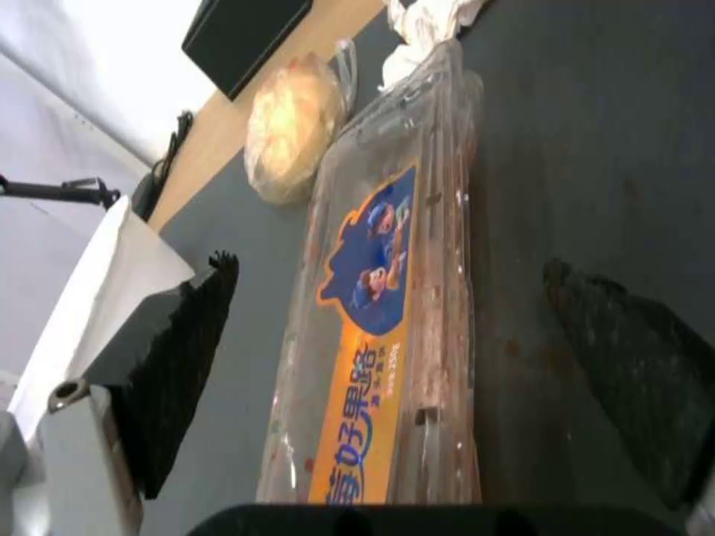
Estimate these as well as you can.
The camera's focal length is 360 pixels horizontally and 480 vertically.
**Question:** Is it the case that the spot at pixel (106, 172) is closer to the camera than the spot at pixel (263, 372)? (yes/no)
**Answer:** No

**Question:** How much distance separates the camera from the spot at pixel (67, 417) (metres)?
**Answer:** 0.062 m

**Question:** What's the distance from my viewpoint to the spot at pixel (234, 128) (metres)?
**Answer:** 0.538 m

